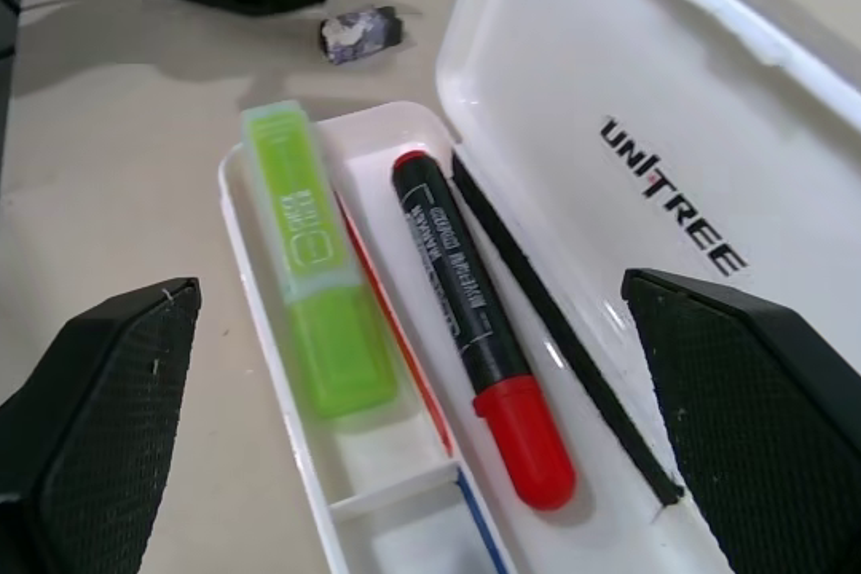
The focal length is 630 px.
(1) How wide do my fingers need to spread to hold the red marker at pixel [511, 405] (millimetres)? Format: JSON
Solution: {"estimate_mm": 17}
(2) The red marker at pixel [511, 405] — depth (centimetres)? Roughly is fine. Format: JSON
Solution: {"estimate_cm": 17}
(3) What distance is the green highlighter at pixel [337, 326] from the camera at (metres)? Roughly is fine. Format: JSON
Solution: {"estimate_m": 0.19}
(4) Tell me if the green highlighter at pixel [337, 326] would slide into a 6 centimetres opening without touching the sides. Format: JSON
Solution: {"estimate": true}
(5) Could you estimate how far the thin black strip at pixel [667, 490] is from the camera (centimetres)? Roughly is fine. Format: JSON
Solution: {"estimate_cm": 16}
